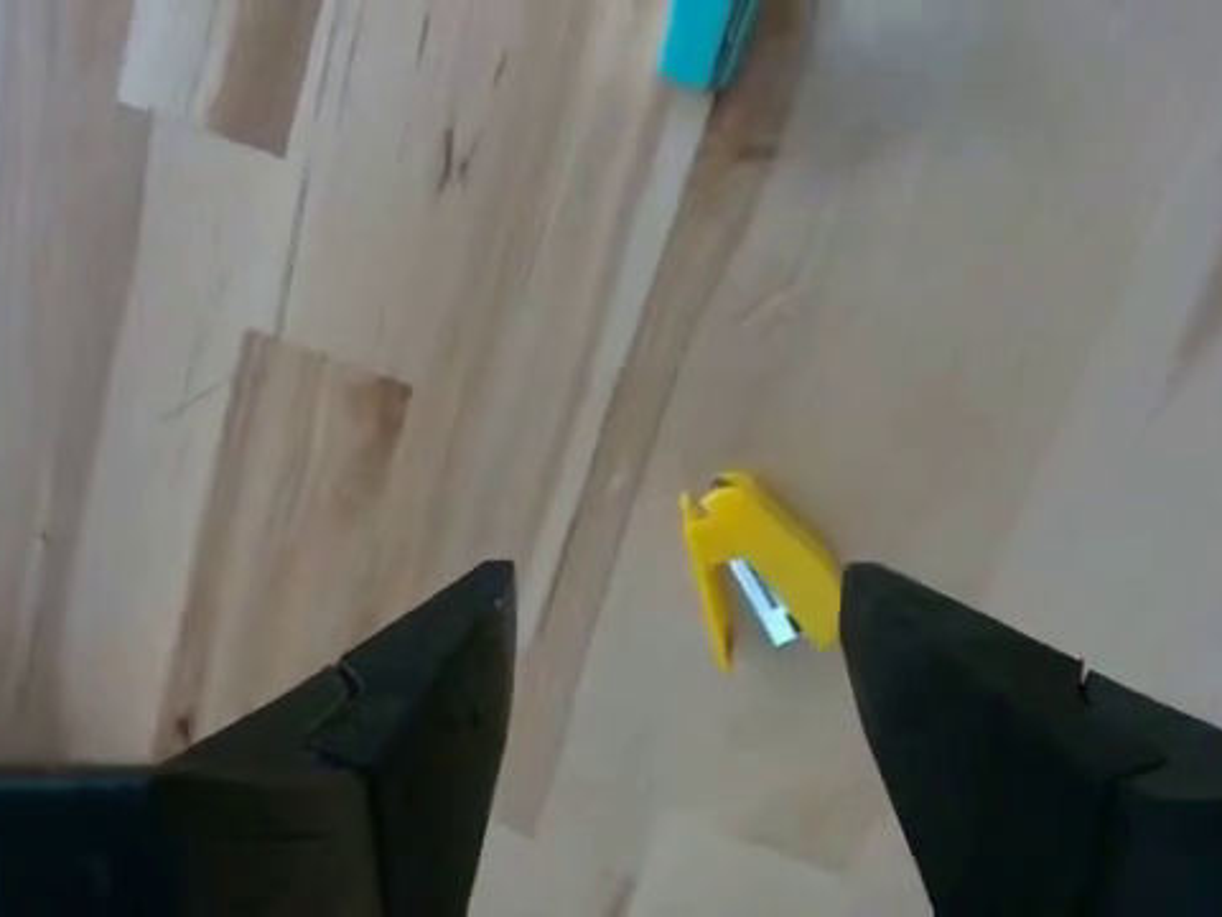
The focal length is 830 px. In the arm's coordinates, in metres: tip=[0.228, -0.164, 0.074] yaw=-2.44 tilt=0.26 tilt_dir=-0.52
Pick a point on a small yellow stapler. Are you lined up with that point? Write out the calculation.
Small yellow stapler: pixel (757, 574)
Where the gripper would land: (679, 522)
Gap right in the picture ≈ 0.017 m
Gap up in the picture ≈ -0.011 m
Picture right, in the arm's axes = (cos(yaw), sin(yaw)) = (cos(-2.44), sin(-2.44)) = (-0.764, -0.645)
Picture up, in the arm's axes = (-sin(yaw), cos(yaw)) = (0.645, -0.764)
Move = gap right * picture right + gap up * picture up = 0.017 * (-0.764, -0.645) + (-0.011) * (0.645, -0.764) = (-0.020, -0.003) m
New position = tip + move = (0.228, -0.164) + (-0.020, -0.003) = (0.208, -0.167) m
Distance to move = sqrt((-0.020)^2 + (-0.003)^2) = 0.02022 m
Lined up (within 0.02 m)? 0.02022 >= 0.02, so no
